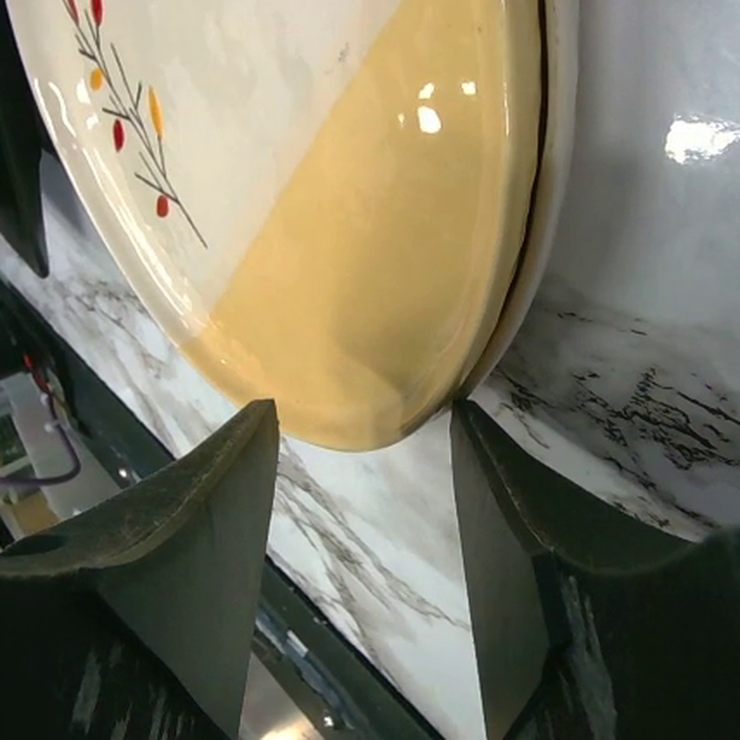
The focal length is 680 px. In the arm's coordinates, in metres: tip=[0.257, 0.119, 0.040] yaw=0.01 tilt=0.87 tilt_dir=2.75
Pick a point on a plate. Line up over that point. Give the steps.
Plate: at (291, 104)
Spot straight below the gripper: (408, 391)
Offset right in the picture ≈ -0.042 m
Offset up in the picture ≈ 0.057 m
Picture right, in the arm's axes = (cos(yaw), sin(yaw)) = (cos(0.01), sin(0.01)) = (1.000, 0.010)
Picture up, in the arm's axes = (-sin(yaw), cos(yaw)) = (-0.010, 1.000)
Move = offset right * picture right + offset up * picture up = -0.042 * (1.000, 0.010) + 0.057 * (-0.010, 1.000) = (-0.043, 0.057) m
New position = tip + move = (0.257, 0.119) + (-0.043, 0.057) = (0.214, 0.176) m
Length of the move = sqrt((-0.043)^2 + 0.057^2) = 0.071 m
Lined up to begin with (within 0.02 m)? 0.071 >= 0.02, so no
